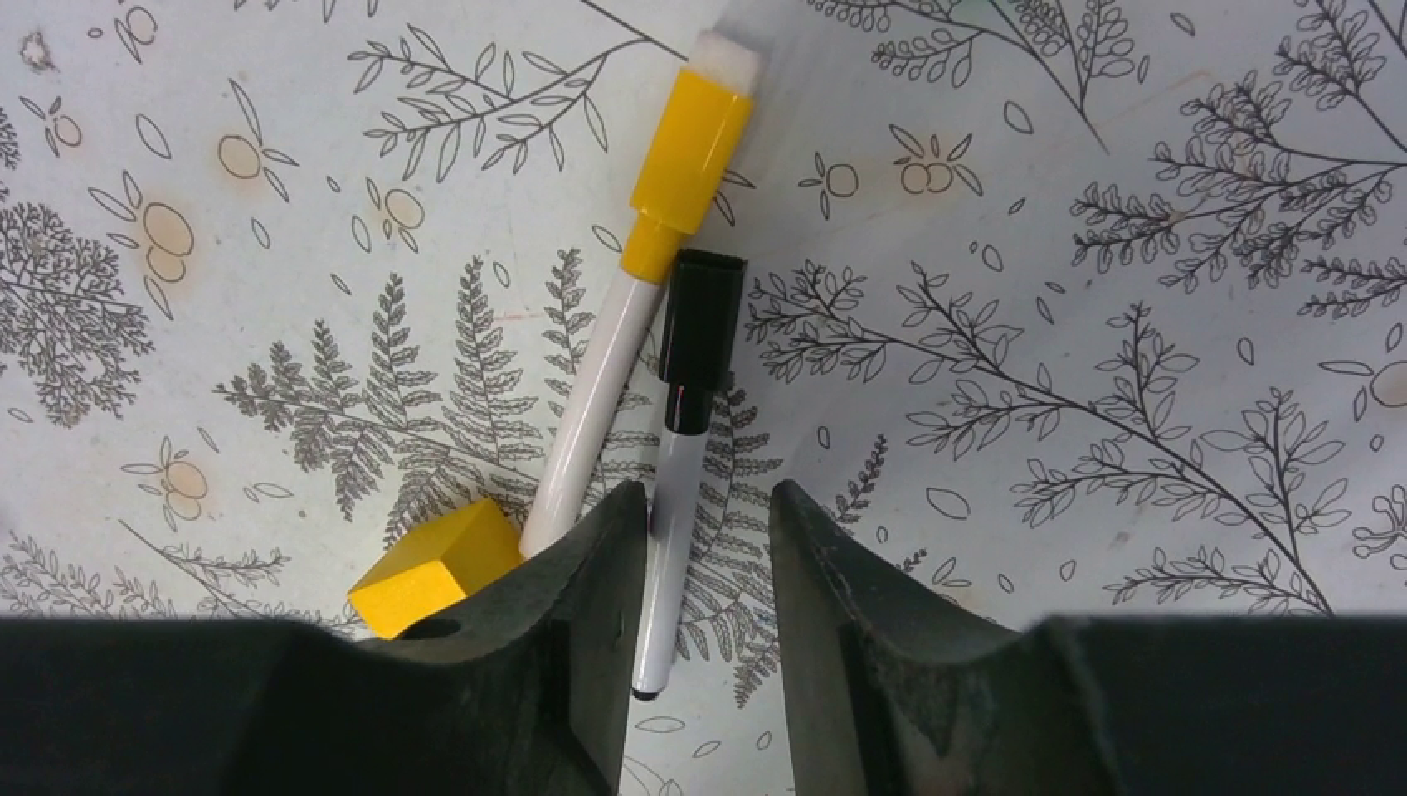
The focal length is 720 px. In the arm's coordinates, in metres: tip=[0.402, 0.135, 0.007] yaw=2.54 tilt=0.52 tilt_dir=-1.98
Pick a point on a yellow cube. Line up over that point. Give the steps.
Yellow cube: at (435, 564)
Where the gripper would land: (707, 491)
Gap right in the picture ≈ -0.050 m
Gap up in the picture ≈ -0.008 m
Picture right, in the arm's axes = (cos(yaw), sin(yaw)) = (cos(2.54), sin(2.54)) = (-0.824, 0.566)
Picture up, in the arm's axes = (-sin(yaw), cos(yaw)) = (-0.566, -0.824)
Move = gap right * picture right + gap up * picture up = -0.050 * (-0.824, 0.566) + (-0.008) * (-0.566, -0.824) = (0.046, -0.022) m
New position = tip + move = (0.402, 0.135) + (0.046, -0.022) = (0.448, 0.113) m
Distance to move = sqrt(0.046^2 + (-0.022)^2) = 0.051 m
Already lined up (within 0.02 m)? 0.051 >= 0.02, so no
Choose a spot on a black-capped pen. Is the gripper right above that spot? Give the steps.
Black-capped pen: at (672, 548)
Where the gripper would land: (707, 491)
Gap right in the picture ≈ -0.007 m
Gap up in the picture ≈ -0.013 m
Picture right, in the arm's axes = (cos(yaw), sin(yaw)) = (cos(2.54), sin(2.54)) = (-0.824, 0.566)
Picture up, in the arm's axes = (-sin(yaw), cos(yaw)) = (-0.566, -0.824)
Move = gap right * picture right + gap up * picture up = -0.007 * (-0.824, 0.566) + (-0.013) * (-0.566, -0.824) = (0.013, 0.007) m
New position = tip + move = (0.402, 0.135) + (0.013, 0.007) = (0.415, 0.142) m
Distance to move = sqrt(0.013^2 + 0.007^2) = 0.015 m
Lined up (within 0.02 m)? 0.015 < 0.02, so yes
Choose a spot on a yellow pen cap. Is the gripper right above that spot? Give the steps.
Yellow pen cap: at (689, 150)
Where the gripper would land: (707, 491)
Gap right in the picture ≈ -0.001 m
Gap up in the picture ≈ 0.067 m
Picture right, in the arm's axes = (cos(yaw), sin(yaw)) = (cos(2.54), sin(2.54)) = (-0.824, 0.566)
Picture up, in the arm's axes = (-sin(yaw), cos(yaw)) = (-0.566, -0.824)
Move = gap right * picture right + gap up * picture up = -0.001 * (-0.824, 0.566) + 0.067 * (-0.566, -0.824) = (-0.037, -0.056) m
New position = tip + move = (0.402, 0.135) + (-0.037, -0.056) = (0.365, 0.079) m
Distance to move = sqrt((-0.037)^2 + (-0.056)^2) = 0.067 m
Lined up (within 0.02 m)? 0.067 >= 0.02, so no
